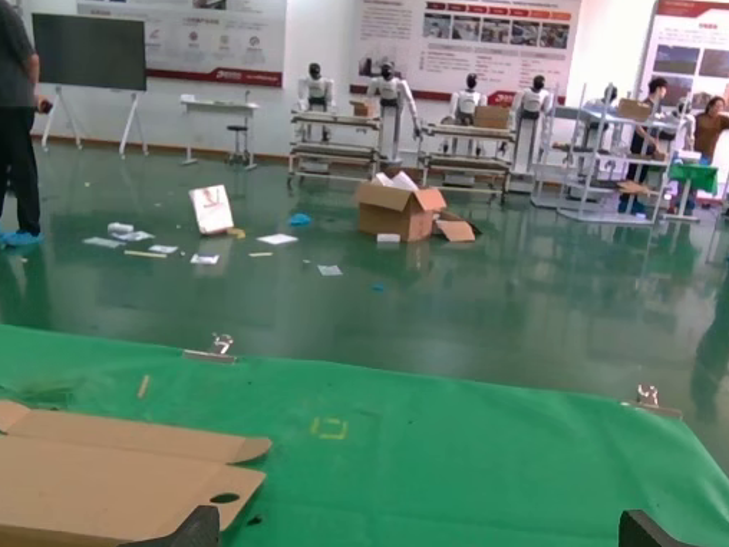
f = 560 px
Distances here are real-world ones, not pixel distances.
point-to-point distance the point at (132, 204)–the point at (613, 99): 13 ft
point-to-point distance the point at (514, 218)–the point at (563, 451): 14 ft
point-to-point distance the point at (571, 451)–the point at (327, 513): 1 ft
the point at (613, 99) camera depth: 16 ft
